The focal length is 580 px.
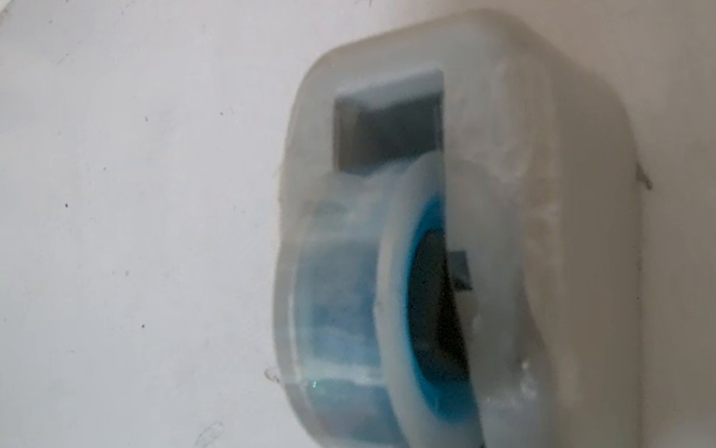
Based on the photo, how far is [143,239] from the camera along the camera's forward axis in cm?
22.5

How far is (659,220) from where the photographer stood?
11.6 cm

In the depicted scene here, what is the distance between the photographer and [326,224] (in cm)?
9.1

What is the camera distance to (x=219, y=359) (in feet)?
0.636

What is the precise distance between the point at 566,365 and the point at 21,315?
10.26 inches

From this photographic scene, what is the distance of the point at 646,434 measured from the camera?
11.3cm

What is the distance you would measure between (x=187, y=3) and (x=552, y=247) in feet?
0.610

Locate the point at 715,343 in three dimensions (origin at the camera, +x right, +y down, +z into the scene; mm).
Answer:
(72, 22, 108)

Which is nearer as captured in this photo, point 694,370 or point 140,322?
point 694,370

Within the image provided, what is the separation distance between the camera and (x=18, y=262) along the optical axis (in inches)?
11.02

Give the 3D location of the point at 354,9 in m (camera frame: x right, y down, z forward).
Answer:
(0.000, -0.059, 0.175)

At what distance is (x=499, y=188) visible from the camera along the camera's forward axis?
3.36 inches

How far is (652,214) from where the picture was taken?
0.383 ft

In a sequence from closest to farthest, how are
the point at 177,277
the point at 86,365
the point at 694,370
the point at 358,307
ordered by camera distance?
the point at 358,307 → the point at 694,370 → the point at 177,277 → the point at 86,365

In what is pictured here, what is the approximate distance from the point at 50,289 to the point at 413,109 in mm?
217

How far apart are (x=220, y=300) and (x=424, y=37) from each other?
12.5 cm

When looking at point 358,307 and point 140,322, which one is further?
point 140,322

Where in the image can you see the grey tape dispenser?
[565, 189]
